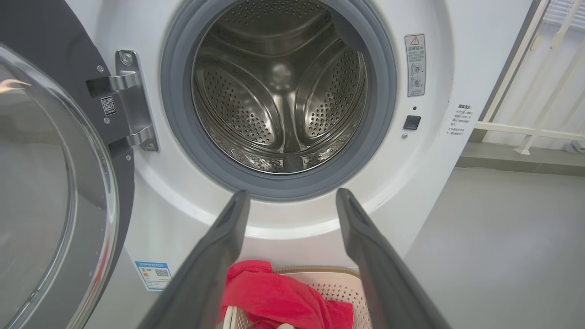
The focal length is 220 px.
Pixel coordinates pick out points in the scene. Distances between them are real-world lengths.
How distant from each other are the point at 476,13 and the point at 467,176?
124.2 cm

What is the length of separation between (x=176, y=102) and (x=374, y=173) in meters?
0.339

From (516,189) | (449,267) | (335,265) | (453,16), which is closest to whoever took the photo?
(453,16)

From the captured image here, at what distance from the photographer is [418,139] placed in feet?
1.185

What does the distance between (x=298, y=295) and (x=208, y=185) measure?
0.257 m

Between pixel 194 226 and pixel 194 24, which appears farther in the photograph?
pixel 194 226

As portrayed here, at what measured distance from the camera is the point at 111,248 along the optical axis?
197 mm

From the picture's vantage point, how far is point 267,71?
2.027 ft

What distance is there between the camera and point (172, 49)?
27.5cm

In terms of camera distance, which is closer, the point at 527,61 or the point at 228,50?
the point at 228,50

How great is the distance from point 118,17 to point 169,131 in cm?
15.0

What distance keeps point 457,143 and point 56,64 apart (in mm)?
512

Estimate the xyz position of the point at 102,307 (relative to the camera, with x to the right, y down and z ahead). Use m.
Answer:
(-0.459, 0.313, 0.503)

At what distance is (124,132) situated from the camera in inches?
11.05

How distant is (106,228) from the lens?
7.47 inches

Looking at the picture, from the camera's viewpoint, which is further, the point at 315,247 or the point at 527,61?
the point at 527,61

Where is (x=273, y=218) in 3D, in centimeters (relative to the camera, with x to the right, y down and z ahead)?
(-4.0, 8.3, 43.6)

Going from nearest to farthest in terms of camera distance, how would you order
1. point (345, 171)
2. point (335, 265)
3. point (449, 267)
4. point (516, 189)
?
point (345, 171), point (335, 265), point (449, 267), point (516, 189)

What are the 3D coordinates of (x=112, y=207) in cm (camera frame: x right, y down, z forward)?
(-16.0, 2.7, 18.9)

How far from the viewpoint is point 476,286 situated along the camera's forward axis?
0.640 m

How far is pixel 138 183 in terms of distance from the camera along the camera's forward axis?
35.6cm

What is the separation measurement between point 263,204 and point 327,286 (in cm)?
25.8

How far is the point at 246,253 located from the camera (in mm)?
454
